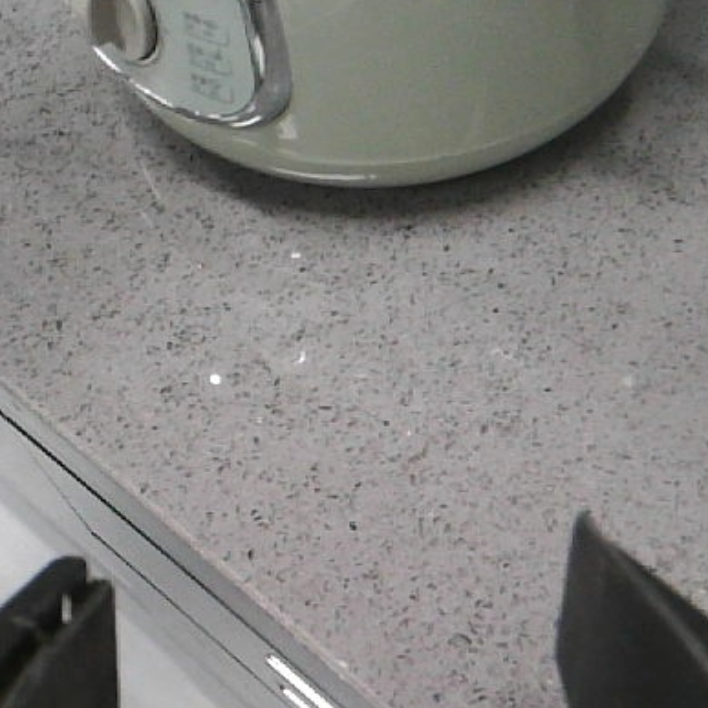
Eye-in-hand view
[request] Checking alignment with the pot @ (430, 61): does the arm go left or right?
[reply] Right
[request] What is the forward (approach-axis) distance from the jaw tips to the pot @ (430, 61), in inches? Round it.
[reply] 8 in
